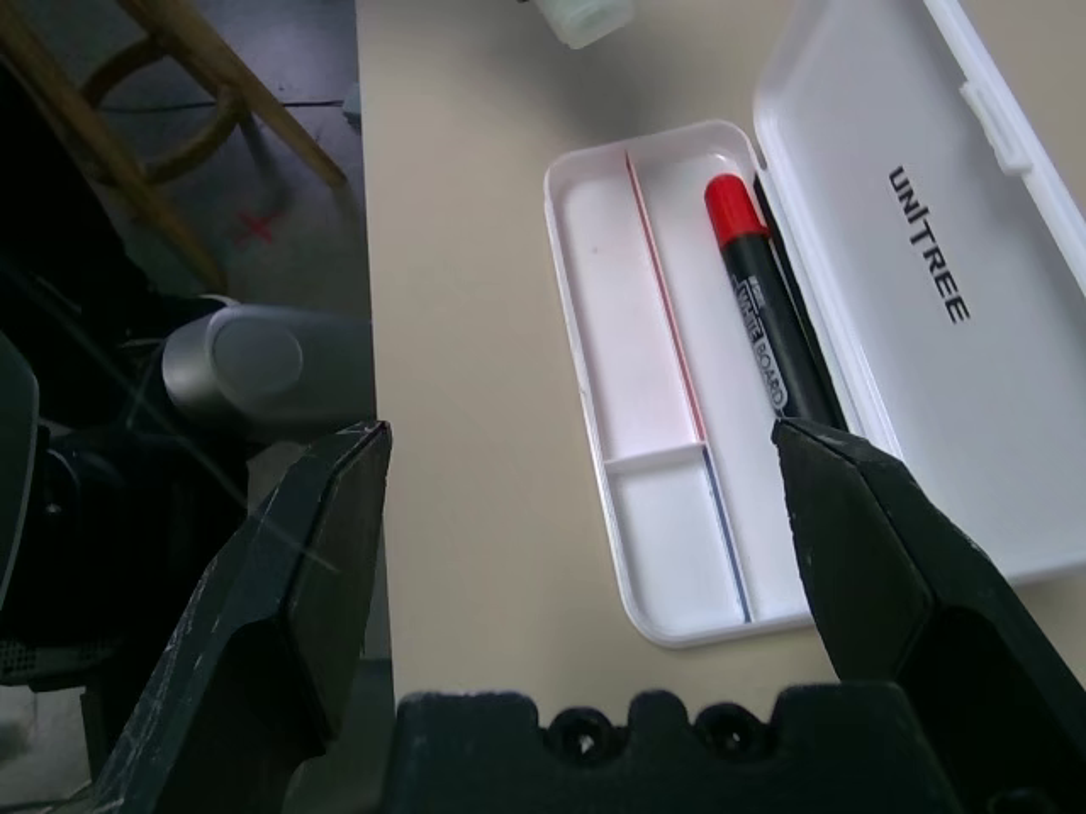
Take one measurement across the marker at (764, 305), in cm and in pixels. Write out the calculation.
Real span ≈ 1.7 cm
Edge pixels: (742, 314), (788, 296)
Apparent span = √((788 − 742)² + (314 − 296)²) = 49 px
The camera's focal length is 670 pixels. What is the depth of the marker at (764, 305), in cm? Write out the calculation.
Depth = focal length × real span ÷ apparent span = 670 × 1.7 ÷ 49 = 23.2 cm
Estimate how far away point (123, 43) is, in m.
1.590
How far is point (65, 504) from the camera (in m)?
0.314
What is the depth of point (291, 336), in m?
0.452
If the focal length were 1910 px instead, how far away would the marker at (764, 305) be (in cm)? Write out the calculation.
Depth = focal length × real span ÷ apparent span = 1910 × 1.7 ÷ 49 = 66.3 cm
